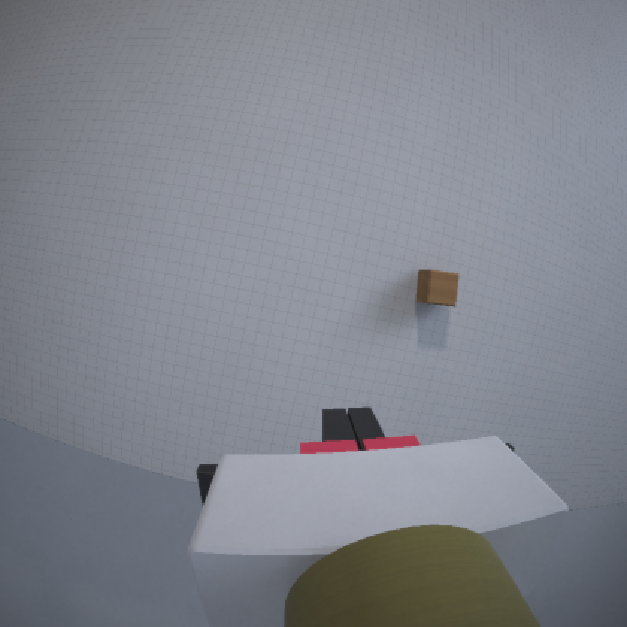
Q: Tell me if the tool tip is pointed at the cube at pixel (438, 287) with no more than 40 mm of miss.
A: No
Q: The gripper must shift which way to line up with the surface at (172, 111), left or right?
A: Left
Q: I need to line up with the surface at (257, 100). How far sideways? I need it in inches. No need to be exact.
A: 2 in left
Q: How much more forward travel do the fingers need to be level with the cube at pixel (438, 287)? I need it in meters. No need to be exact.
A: 0.08 m
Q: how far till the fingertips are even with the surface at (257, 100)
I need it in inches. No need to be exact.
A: 4 in
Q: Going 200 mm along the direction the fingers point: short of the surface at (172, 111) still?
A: No
